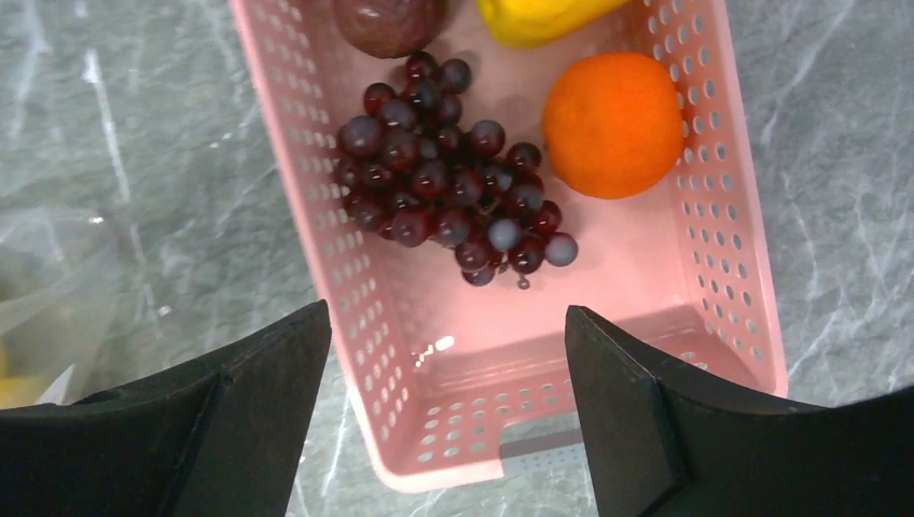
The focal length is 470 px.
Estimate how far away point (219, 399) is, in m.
0.083
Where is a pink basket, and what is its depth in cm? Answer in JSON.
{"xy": [452, 347], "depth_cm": 31.5}
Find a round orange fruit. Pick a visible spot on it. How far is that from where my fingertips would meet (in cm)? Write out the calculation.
Where the fingertips would meet: pixel (447, 315), depth ~ 14.9 cm
Round orange fruit: pixel (610, 113), depth ~ 22.1 cm
Ahead = object depth - fingertip depth = 22.1 - 14.9 = 7.2 cm
Right of the fingertips ~ 7.4 cm
Down from the fingertips ~ -8.6 cm
Total distance = sqrt(ahead**2 + right**2 + down**2) = sqrt(7.2**2 + 7.4**2 + (-8.6)**2) = 13.4 cm
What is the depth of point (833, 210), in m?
0.289
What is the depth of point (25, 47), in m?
0.302
